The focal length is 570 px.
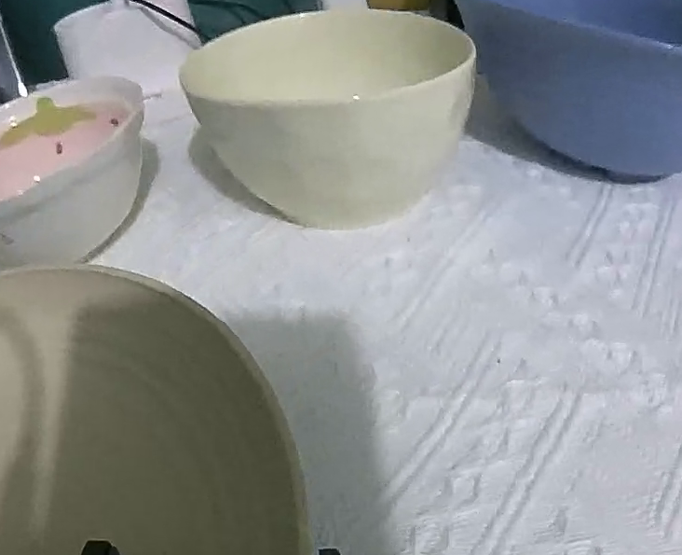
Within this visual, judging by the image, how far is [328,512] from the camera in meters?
0.140

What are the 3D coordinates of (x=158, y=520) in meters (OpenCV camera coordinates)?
(-0.042, 0.057, 0.121)

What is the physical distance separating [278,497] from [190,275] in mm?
130

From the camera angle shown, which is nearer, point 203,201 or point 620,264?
point 620,264

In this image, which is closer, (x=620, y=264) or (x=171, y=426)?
(x=171, y=426)

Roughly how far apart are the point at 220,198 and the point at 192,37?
164 mm

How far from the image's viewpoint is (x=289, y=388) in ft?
0.567

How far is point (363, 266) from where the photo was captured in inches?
8.44

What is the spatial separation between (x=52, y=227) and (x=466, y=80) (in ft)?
0.529

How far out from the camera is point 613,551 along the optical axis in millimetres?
126

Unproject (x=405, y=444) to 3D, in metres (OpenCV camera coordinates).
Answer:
(0.019, 0.046, 0.155)

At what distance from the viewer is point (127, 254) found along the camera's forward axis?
9.16 inches

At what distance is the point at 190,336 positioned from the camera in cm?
13.5

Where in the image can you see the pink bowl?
(34, 173)

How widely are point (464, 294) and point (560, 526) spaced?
89 millimetres

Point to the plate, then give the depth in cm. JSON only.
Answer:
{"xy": [34, 509], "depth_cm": 13.1}

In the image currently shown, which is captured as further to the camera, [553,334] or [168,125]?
[168,125]

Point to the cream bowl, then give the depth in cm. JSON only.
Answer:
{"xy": [332, 108], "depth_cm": 17.7}

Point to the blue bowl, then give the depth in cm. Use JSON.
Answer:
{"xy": [611, 62], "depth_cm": 18.6}

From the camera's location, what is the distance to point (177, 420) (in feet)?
0.437

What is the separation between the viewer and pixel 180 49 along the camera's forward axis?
1.153ft
